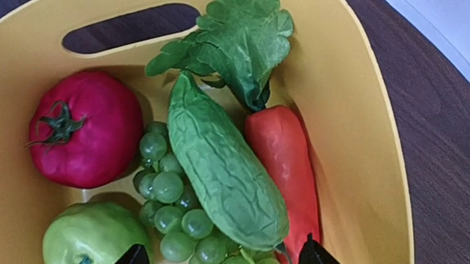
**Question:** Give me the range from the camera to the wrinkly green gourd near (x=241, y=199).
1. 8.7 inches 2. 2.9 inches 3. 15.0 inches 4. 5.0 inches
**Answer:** 4

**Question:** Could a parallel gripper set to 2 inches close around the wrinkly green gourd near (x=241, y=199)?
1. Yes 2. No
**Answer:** 1

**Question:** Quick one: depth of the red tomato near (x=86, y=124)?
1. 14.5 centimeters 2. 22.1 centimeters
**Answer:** 1

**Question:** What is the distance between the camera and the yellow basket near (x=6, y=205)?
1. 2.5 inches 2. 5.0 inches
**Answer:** 2

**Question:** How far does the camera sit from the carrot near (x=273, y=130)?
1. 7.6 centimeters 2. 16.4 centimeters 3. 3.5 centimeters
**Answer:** 2

